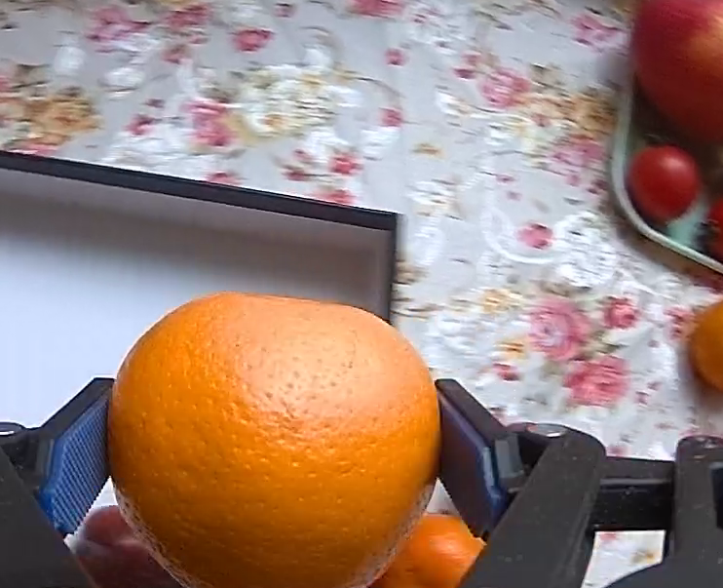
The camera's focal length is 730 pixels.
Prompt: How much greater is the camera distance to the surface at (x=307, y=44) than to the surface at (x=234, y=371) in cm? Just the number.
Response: 20.0

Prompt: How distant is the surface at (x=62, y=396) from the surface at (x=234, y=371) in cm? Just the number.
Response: 16.1

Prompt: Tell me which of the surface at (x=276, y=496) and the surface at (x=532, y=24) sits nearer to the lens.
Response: surface at (x=276, y=496)

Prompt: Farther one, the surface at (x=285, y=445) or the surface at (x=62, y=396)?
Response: surface at (x=62, y=396)

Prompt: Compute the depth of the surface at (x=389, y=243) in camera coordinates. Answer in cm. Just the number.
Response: 25.7

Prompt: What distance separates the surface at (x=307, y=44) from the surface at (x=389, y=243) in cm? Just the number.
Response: 11.9

